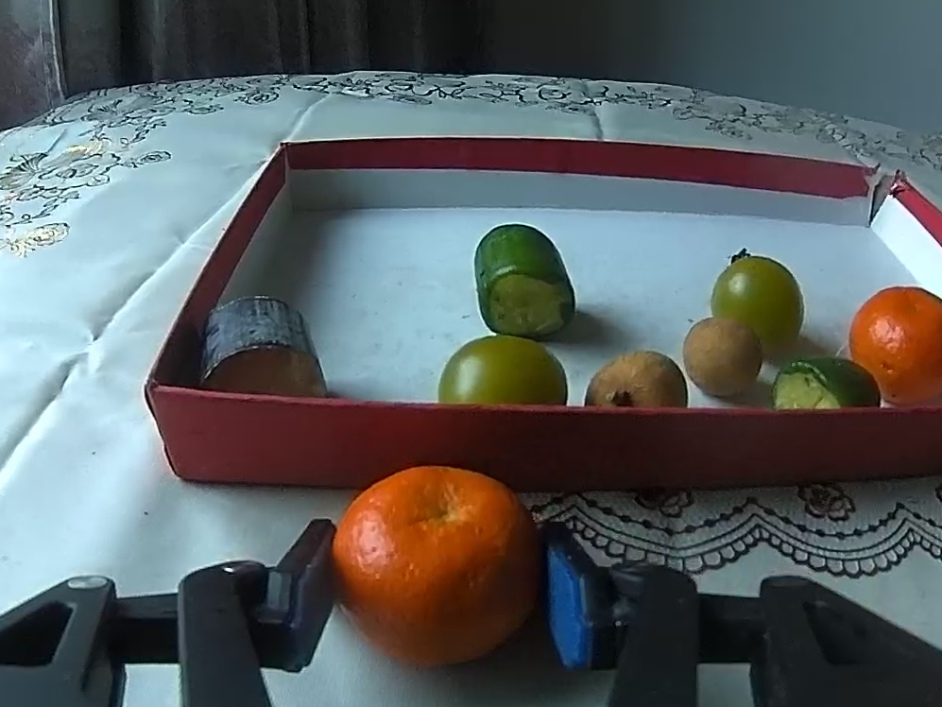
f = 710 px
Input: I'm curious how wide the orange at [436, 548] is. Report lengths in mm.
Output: Around 39 mm.
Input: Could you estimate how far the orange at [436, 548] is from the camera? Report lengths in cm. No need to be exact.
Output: Around 13 cm.
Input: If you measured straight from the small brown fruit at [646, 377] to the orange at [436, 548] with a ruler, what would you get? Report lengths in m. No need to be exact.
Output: Around 0.09 m.
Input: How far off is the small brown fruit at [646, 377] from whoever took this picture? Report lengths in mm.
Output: Around 189 mm.
